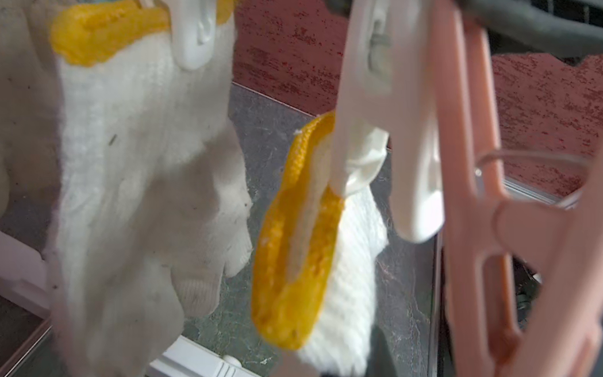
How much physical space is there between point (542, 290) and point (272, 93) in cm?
76.9

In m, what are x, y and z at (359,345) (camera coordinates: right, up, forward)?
(0.012, -0.028, 0.081)

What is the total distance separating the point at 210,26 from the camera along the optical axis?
12.9 centimetres

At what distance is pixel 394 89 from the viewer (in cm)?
6.3

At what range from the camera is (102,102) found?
0.119m

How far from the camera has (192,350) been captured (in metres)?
0.401

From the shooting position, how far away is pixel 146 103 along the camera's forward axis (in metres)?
0.132

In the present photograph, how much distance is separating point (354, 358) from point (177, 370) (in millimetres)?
363

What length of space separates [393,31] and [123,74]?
0.297ft

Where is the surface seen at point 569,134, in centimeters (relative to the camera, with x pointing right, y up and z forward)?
(48.6, 9.0, 63.6)

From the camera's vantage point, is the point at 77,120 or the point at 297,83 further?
the point at 297,83

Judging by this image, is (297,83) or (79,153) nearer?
(79,153)

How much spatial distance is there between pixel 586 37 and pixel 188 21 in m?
0.109

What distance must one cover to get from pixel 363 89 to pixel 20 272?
0.440 m

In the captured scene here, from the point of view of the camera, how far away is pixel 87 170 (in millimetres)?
127

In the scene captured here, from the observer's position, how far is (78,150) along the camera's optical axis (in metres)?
0.121

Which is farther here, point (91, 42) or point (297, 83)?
point (297, 83)

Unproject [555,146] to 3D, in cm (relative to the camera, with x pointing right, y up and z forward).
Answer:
(47.5, 7.2, 66.1)

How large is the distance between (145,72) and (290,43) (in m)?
0.611

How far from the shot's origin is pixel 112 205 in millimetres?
141

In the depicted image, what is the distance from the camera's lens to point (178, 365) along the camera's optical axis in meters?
0.396
